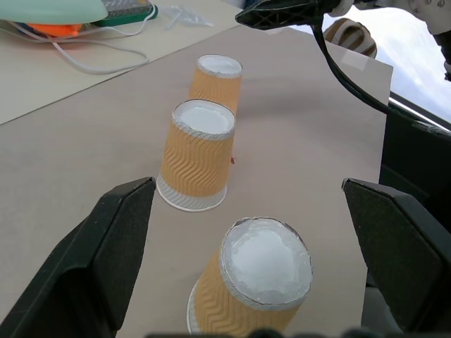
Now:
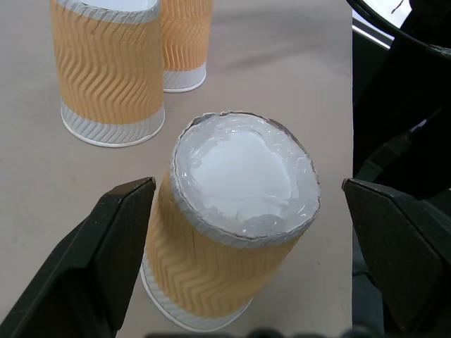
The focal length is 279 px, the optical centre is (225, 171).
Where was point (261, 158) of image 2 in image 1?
[279, 251]
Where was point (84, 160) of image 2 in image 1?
[164, 218]
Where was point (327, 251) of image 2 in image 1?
[337, 328]
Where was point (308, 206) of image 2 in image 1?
[302, 288]
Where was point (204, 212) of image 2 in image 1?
[236, 283]
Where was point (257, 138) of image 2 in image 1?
[280, 237]
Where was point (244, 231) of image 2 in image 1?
[258, 298]
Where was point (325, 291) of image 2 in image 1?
out of view
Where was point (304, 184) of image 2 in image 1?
[304, 275]
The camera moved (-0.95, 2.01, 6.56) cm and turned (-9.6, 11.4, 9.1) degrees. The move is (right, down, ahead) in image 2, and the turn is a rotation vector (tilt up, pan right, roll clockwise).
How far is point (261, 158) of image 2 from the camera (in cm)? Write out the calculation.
In image 1: (279, 251)
Lens distortion: small
Without the rotation = (279, 251) rotated by (9.6, -11.4, -9.1) degrees = (230, 197)
Parallax in y = 197 - 158 = 39 px
Pixels from centre = 197 - 171 = 26 px
Depth = (focal length · move down - pixels from centre · move ahead) / parallax = (279 · 2.01 - 26 · 6.56) / 39 = (560.79 - 170.56) / 39 = 390.23 / 39 = 10.0 cm
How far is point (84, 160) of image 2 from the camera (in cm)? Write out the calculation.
In image 1: (164, 218)
Lens distortion: small
Without the rotation = (164, 218) rotated by (9.6, -11.4, -9.1) degrees = (109, 186)
Parallax in y = 186 - 160 = 26 px
Pixels from centre = 186 - 171 = 15 px
Depth = (focal length · move down - pixels from centre · move ahead) / parallax = (279 · 2.01 - 15 · 6.56) / 26 = (560.79 - 98.4) / 26 = 462.39 / 26 = 17.8 cm
